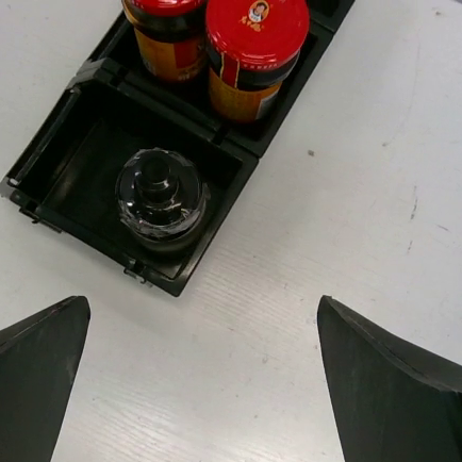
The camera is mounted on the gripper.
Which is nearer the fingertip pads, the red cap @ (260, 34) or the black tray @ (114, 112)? red cap
